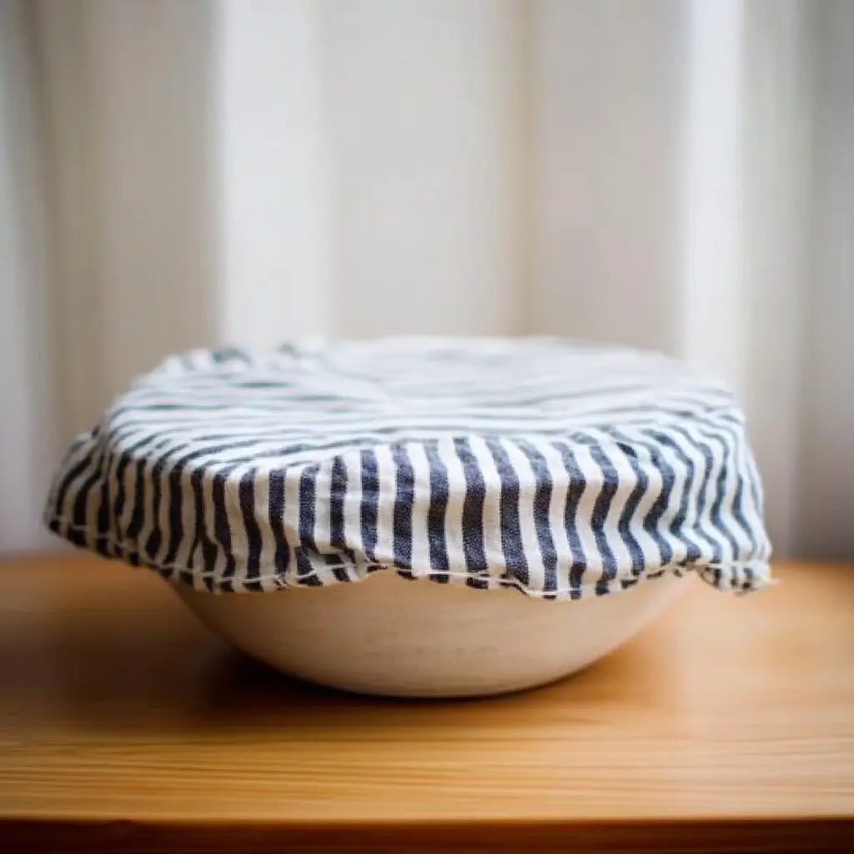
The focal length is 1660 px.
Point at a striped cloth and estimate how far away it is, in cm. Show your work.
Position in the image: (419, 471)
Edge pixels: (61, 466), (757, 476)
Size in the image = sqrt((757 - 61)^2 + (476 - 466)^2) = 696 px
Actual size ≈ 24.8 cm
Distance = focal length * actual size / size in the image = 1660 * 24.8 / 696 = 59.1 cm
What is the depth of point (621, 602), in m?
0.60
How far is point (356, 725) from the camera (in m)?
0.60
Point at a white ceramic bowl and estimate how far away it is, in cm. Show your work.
Position in the image: (425, 634)
Edge pixels: (183, 600), (661, 610)
Size in the image = sqrt((661 - 183)^2 + (610 - 600)^2) = 478 px
Actual size ≈ 17.1 cm
Distance = focal length * actual size / size in the image = 1660 * 17.1 / 478 = 59.4 cm
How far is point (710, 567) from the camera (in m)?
0.59
